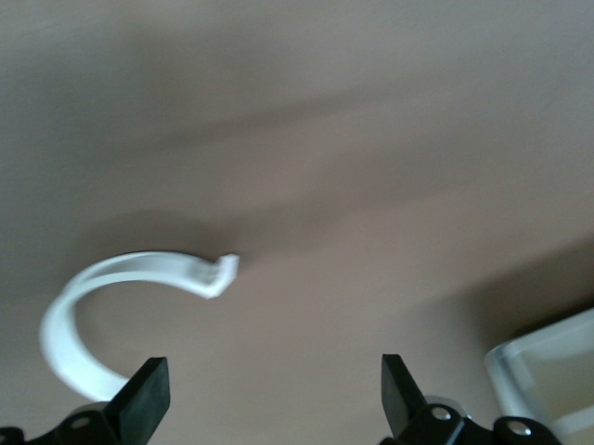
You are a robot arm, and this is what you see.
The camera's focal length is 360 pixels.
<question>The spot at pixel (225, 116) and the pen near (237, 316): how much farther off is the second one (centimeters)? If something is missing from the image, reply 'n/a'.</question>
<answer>n/a</answer>
